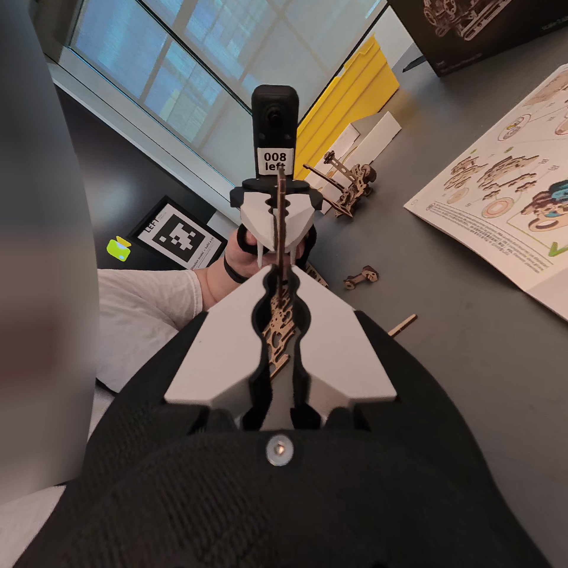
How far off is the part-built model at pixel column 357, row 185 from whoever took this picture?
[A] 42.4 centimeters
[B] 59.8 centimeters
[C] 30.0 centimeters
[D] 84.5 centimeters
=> [C]
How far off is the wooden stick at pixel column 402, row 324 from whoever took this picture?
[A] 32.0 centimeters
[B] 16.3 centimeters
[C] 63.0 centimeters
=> [B]
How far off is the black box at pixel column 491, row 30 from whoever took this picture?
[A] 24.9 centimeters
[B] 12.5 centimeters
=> [A]
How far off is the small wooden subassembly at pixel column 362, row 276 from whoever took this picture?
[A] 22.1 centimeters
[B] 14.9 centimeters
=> [A]
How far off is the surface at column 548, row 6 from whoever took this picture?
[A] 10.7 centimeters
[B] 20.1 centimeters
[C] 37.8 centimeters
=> [B]
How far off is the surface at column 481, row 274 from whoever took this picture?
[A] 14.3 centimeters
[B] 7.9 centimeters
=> [A]
